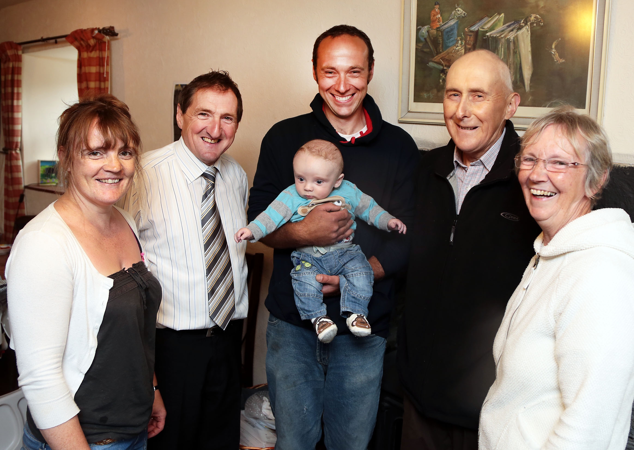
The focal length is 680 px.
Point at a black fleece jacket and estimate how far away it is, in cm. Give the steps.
Location: (461, 283)
Opposite edges: (438, 419), (506, 121)
Apparent span = sqrt((506 - 438)^2 + (419 - 121)^2) = 306 px
Actual span: about 69.4 cm
Distance from the camera = focal length * actual span / apparent span = 680 * 69.4 / 306 = 154.2 cm
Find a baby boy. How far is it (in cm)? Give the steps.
Location: (331, 257)
Opposite edges: (309, 141), (333, 336)
Apparent span = sqrt((333 - 309)^2 + (336 - 141)^2) = 196 px
Actual span: about 49.1 cm
Distance from the camera = focal length * actual span / apparent span = 680 * 49.1 / 196 = 170.3 cm
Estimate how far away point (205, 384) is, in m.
1.900
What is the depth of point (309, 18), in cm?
241.0
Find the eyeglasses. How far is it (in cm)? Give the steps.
Location: (546, 162)
Opposite edges: (515, 161), (586, 165)
Apparent span = sqrt((586 - 515)^2 + (165 - 161)^2) = 71 px
Actual span: about 13.9 cm
Distance from the camera = focal length * actual span / apparent span = 680 * 13.9 / 71 = 133.1 cm
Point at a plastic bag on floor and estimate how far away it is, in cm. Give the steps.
Location: (260, 409)
Opposite edges: (253, 394), (271, 429)
Apparent span = sqrt((271 - 253)^2 + (429 - 394)^2) = 39 px
Actual span: about 14.2 cm
Distance from the camera = focal length * actual span / apparent span = 680 * 14.2 / 39 = 247.6 cm
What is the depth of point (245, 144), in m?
2.683
